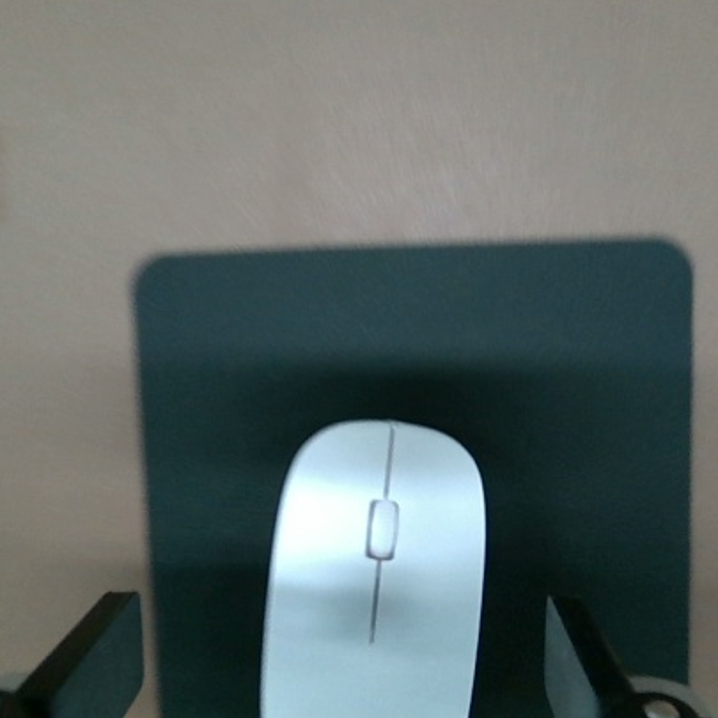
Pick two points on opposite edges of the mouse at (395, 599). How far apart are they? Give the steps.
Actual size ≈ 5.6 cm
Edges: (268, 589), (480, 606)
Apparent size = √((480 − 268)² + (606 − 589)²) = 213 px
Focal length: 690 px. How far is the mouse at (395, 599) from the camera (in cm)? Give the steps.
Distance = focal length × actual size ÷ apparent size = 690 × 5.6 ÷ 213 = 18.1 cm
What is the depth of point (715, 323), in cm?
20.1
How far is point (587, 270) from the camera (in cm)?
20.1
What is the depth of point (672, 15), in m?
0.195
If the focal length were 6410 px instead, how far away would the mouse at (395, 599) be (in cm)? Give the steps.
Distance = focal length × actual size ÷ apparent size = 6410 × 5.6 ÷ 213 = 168.5 cm
